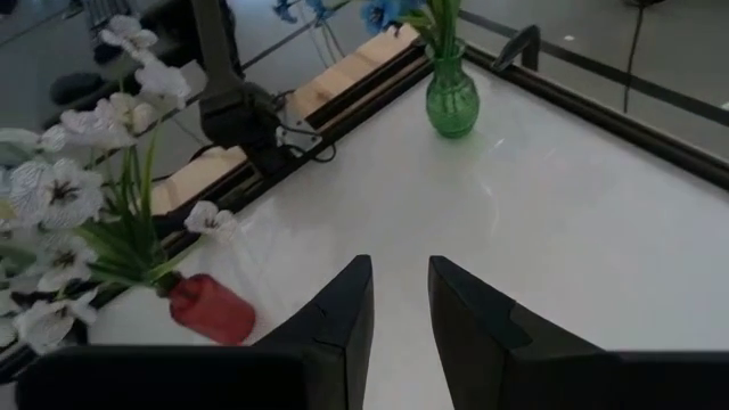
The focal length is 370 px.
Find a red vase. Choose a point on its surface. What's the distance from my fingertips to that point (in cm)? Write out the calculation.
Where the fingertips would meet: pixel (403, 270), depth: about 10.9 cm
Red vase: pixel (211, 308), depth: about 40.1 cm
Forward = object depth - fingertip depth = 40.1 - 10.9 = 29.2 cm
Right of the fingertips: about -18.0 cm
Down from the fingertips: about 9.1 cm
Total distance = sqrt(forward^2 + right^2 + down^2) = sqrt(29.2^2 + (-18.0)^2 + 9.1^2) = 35.5 cm
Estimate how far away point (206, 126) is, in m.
0.484
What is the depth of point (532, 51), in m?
0.594
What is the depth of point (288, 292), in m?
0.477
